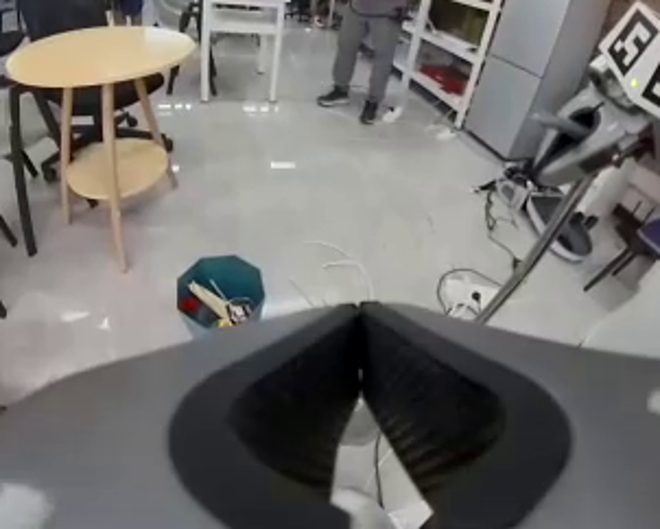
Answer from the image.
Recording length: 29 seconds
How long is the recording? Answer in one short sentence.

The recording is 29 seconds long.

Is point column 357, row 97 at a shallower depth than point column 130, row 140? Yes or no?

no

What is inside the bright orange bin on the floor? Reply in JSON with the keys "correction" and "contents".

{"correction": "The bin is teal, not bright orange", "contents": "assorted discarded items"}

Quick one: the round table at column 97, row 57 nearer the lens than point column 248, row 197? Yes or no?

yes

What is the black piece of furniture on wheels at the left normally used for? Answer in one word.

Sitting

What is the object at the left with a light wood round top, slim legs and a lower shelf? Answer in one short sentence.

It is a small round wooden table.

